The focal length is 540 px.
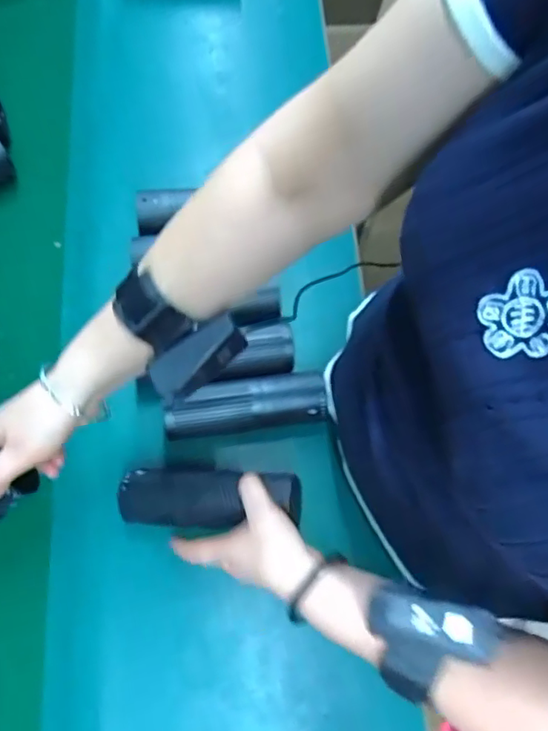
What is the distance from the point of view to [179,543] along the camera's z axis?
0.458 metres

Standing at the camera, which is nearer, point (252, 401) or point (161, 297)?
point (161, 297)

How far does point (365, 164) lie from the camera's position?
34.9 cm

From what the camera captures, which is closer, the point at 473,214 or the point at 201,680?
the point at 473,214

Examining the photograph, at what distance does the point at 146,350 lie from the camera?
38.6cm

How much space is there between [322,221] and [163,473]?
10.56 inches

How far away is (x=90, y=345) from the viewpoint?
380 millimetres

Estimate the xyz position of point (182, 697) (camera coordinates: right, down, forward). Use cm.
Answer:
(-8.4, 30.3, 46.6)

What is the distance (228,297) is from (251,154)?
0.093 meters

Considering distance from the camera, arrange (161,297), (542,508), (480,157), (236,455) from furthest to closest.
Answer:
(236,455), (161,297), (480,157), (542,508)

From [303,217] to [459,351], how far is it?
6.25 inches

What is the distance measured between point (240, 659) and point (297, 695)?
61 mm

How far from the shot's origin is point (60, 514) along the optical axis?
0.501 metres

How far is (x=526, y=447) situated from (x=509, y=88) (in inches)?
5.87

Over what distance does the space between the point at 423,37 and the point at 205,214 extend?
154 millimetres

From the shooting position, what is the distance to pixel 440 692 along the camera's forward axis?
12.49 inches

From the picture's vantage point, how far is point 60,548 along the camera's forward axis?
1.632ft

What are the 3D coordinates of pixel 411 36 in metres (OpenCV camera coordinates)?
(0.072, -0.172, 0.299)

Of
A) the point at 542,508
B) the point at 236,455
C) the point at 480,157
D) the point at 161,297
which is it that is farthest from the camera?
the point at 236,455

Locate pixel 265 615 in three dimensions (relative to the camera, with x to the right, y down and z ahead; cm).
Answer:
(-0.9, 24.2, 50.3)

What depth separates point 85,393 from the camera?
38.6 centimetres

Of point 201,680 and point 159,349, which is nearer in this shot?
point 159,349

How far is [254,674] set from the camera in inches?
18.71
